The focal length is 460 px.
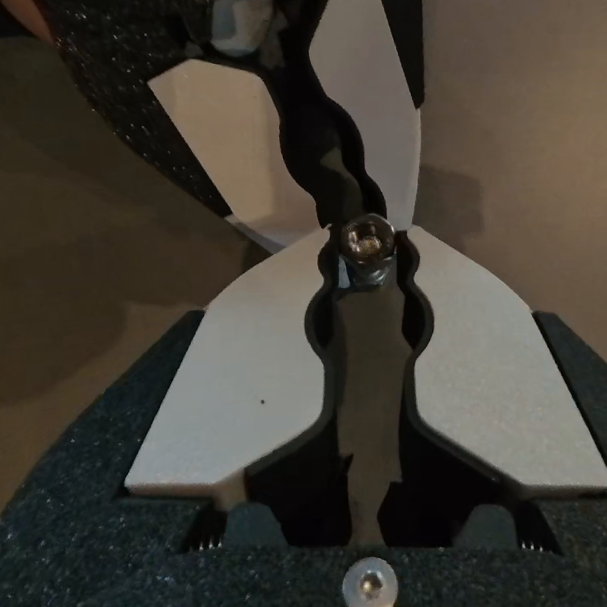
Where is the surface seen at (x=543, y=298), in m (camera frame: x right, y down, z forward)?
(0.096, -0.002, 0.169)

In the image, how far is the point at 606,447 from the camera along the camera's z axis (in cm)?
6.2

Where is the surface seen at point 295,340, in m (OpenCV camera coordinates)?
(0.000, 0.007, 0.088)

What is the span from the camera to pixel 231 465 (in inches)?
2.69

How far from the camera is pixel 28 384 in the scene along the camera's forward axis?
193 mm

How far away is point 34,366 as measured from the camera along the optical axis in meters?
0.193

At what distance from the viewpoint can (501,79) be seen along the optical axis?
7.00 inches

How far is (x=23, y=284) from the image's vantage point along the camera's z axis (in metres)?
0.197

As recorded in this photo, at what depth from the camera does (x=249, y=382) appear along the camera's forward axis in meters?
0.081

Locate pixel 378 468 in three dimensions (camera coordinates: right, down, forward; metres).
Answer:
(0.030, 0.061, 0.173)

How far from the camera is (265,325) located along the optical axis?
9.2 centimetres

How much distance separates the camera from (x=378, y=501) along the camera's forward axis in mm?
172
